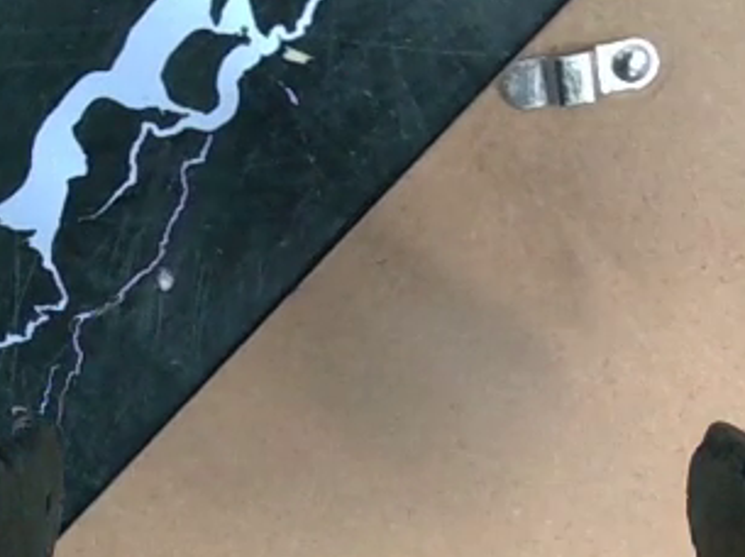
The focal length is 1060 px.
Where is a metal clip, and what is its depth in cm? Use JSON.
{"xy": [611, 72], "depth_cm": 16.0}
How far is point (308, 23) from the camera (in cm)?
15.8
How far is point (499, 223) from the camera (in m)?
0.17
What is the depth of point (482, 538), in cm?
19.7
